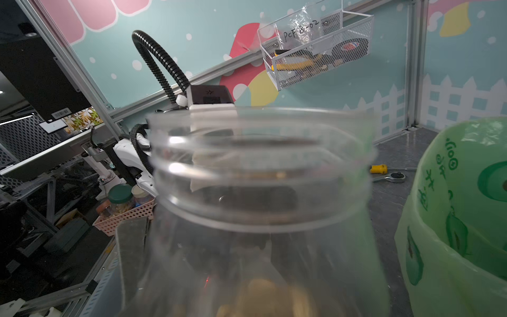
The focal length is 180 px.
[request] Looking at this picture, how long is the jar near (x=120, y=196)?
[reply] 10.5 cm.
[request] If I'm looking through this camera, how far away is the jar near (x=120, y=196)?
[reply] 67.9 cm.
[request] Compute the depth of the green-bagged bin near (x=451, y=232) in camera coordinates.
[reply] 19.7 cm.
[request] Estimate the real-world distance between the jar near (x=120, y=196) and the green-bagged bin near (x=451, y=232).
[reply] 86.8 cm.
